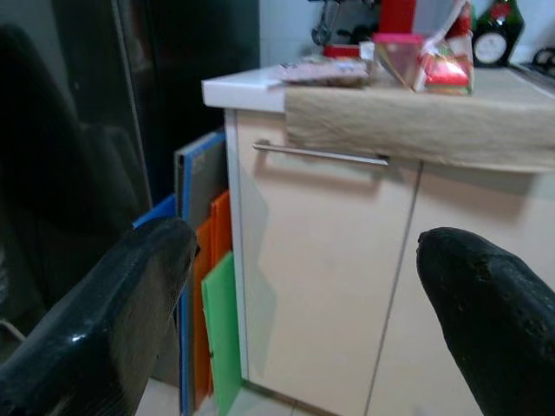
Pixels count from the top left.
What depth would a depth sensor at the camera report for the point at <305, 189>? (Unit: cm) Leave out the unit.
Answer:
56.7
What depth would a depth sensor at the camera report for the point at <330, 123>? (Unit: cm) Leave out the unit.
Answer:
48.3
What depth would a depth sensor at the camera report for the point at <395, 313>? (Unit: cm) Leave out the unit.
Answer:
60.7
What depth would a depth sensor at the camera report for the point at <246, 117>? (Unit: cm) Leave out the unit.
Answer:
55.1
What depth would a depth sensor at the camera report for the point at <253, 281>? (Unit: cm) Leave out the unit.
Answer:
70.8
What depth would a depth sensor at the camera report for the point at <265, 182>? (Unit: cm) Leave out the unit.
Answer:
59.1
Could you estimate how far the point at <525, 222> is from the camera? (Unit: cm) Leave out the unit.
Answer:
46.0
